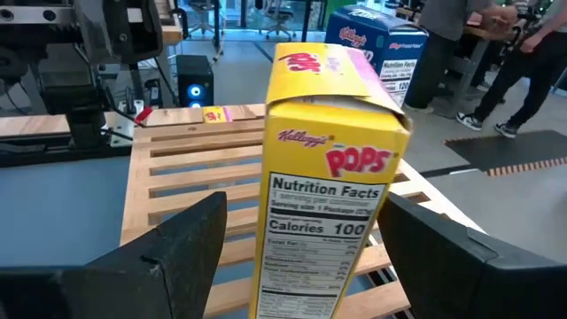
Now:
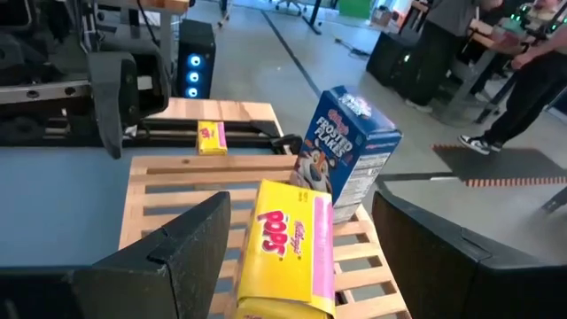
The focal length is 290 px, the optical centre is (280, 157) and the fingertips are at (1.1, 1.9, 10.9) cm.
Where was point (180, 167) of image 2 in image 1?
[187, 134]
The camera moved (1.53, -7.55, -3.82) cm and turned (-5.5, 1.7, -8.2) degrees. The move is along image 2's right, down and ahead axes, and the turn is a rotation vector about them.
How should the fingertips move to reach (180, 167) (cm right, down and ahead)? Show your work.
Match in image 1: (187, 134)
Lens distortion: small
Corrected for the turn = (187, 134) rotated by (5.5, -1.7, 8.2) degrees = (182, 91)
Parallax in y = 91 - 167 = -76 px
Pixels from centre = 91 - 157 = -66 px
Depth = (focal length · move down - pixels from centre · move ahead) / parallax = (290 · (-7.55) - (-66) · (-3.82)) / (-76) = (-2189.5 - 252.12) / (-76) = -2441.62 / (-76) = 32.1 cm
Right of the camera ≈ -11.2 cm
Down from the camera ≈ 1.2 cm
From the fingertips = (right, down, depth) - fingertips = (-11.2, 1.2, 32.1) - (1.1, 1.9, 10.9) = (-12.3, -0.7, 21.2) cm
Between the fingers? no
